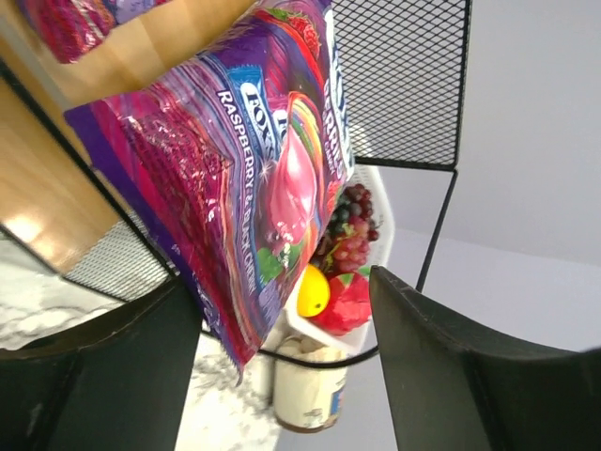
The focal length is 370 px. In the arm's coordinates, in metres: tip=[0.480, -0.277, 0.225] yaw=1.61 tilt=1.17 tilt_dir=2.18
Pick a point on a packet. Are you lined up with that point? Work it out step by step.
Packet: pixel (228, 155)
Where the gripper would land if lowered vertically: (270, 272)
Offset right in the image ≈ -0.024 m
Offset up in the image ≈ 0.052 m
Image right, in the arm's axes = (cos(yaw), sin(yaw)) = (cos(1.61), sin(1.61)) = (-0.039, 0.999)
Image up, in the arm's axes = (-sin(yaw), cos(yaw)) = (-0.999, -0.039)
Move = offset right × image right + offset up × image up = -0.024 × (-0.039, 0.999) + 0.052 × (-0.999, -0.039) = (-0.051, -0.026) m
Target = tip + move = (0.480, -0.277) + (-0.051, -0.026) = (0.429, -0.303) m
Length of the move = √((-0.051)² + (-0.026)²) = 0.057 m
Lined up (within 0.02 m)? 0.057 ≥ 0.02, so no
